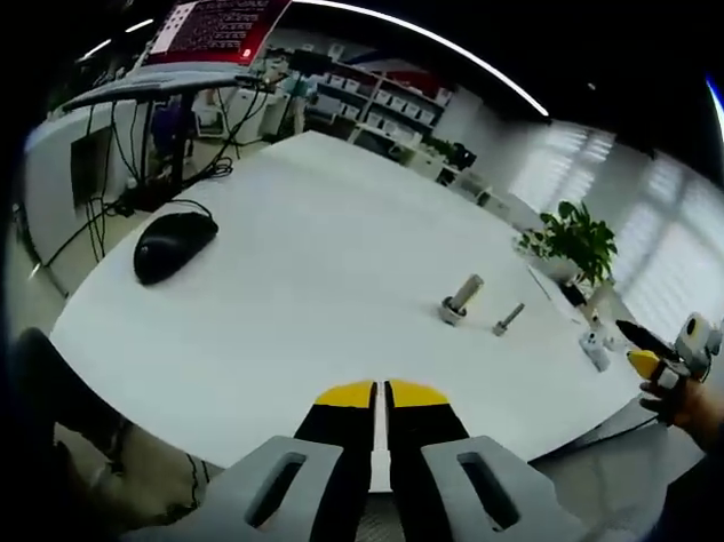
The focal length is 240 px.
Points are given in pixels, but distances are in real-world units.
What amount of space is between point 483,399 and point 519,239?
82.0cm

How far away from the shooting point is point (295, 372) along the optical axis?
17.4cm

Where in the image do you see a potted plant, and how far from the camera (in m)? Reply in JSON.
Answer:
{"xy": [569, 236], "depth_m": 0.726}

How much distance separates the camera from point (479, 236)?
699 millimetres

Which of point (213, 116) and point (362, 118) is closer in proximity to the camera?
point (213, 116)

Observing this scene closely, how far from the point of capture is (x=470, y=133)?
14.535 feet

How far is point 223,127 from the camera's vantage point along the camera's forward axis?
1736 mm

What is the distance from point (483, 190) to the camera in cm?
309.5

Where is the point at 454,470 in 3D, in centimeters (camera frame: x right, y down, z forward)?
(2.3, 5.2, 4.3)

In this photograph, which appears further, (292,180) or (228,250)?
(292,180)

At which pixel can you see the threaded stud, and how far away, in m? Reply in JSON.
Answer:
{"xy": [460, 297], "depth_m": 0.282}

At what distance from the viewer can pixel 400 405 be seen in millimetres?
77

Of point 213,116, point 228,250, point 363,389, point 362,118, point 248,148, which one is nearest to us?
point 363,389

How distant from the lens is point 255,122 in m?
2.881

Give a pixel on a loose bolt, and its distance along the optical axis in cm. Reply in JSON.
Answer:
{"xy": [507, 319], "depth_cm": 31.5}

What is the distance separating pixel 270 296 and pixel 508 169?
4.901 metres

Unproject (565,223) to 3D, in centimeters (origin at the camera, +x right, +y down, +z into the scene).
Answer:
(86.6, -20.8, 75.1)

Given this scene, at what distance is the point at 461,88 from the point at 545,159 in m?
2.566

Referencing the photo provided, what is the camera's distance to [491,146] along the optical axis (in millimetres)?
4379

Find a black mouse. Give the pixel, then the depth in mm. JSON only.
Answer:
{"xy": [172, 244], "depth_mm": 183}

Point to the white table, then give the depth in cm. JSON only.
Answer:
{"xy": [317, 270], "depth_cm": 27.7}

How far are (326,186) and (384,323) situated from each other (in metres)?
0.346
